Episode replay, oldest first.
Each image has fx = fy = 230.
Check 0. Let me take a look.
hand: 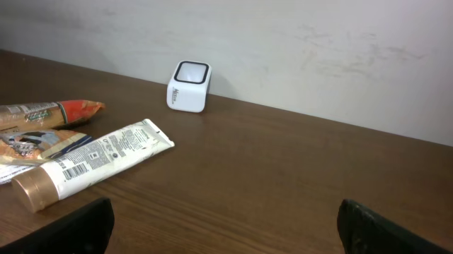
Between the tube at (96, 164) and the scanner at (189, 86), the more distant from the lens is the scanner.
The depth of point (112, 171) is 32.4 cm.
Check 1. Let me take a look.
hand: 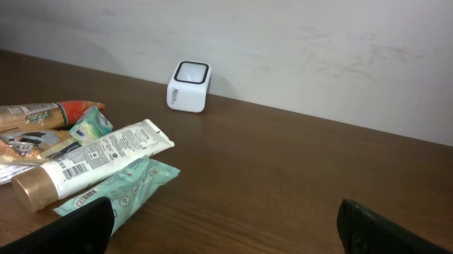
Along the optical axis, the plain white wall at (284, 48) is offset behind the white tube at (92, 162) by 24.3 cm.
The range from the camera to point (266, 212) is 31.2 cm.
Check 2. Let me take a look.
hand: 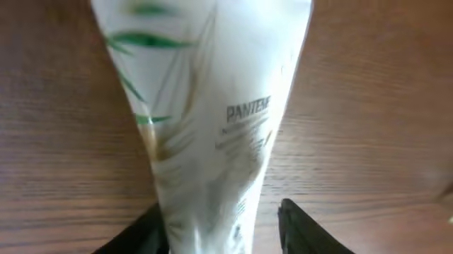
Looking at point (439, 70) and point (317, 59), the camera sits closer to point (317, 59).
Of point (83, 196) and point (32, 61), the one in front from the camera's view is point (32, 61).
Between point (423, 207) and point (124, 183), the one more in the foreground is point (124, 183).
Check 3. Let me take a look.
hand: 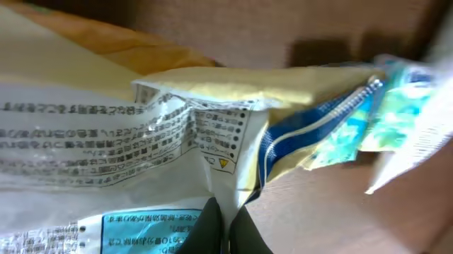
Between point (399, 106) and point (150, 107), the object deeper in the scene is point (399, 106).
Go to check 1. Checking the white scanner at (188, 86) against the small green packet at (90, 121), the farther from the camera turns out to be the white scanner.
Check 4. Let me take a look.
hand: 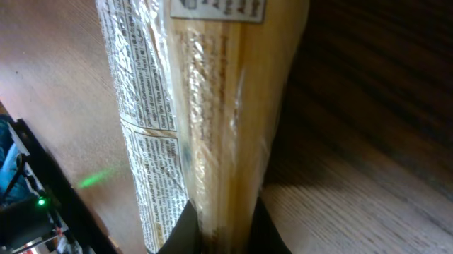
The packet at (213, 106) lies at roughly 5.6 cm from the camera.
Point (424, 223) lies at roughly 7.0 cm from the camera.
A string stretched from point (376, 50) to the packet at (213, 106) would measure 4.9 cm.
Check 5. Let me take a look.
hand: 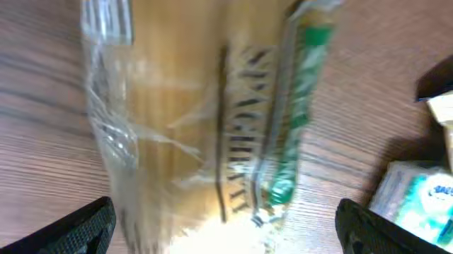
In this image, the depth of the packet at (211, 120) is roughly 11.0 cm.
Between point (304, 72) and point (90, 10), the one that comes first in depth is point (90, 10).
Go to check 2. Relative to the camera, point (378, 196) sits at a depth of 17.9 cm.
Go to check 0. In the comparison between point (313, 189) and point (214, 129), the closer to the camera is point (313, 189).
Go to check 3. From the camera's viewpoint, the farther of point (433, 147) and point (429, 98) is point (433, 147).
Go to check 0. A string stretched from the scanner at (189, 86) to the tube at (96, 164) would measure 27.3 cm.
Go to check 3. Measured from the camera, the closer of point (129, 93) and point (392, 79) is point (129, 93).
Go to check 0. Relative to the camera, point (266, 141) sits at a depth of 47.2 cm.
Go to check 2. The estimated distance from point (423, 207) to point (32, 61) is 29.8 cm.
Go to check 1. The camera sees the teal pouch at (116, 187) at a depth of 28.0 cm.
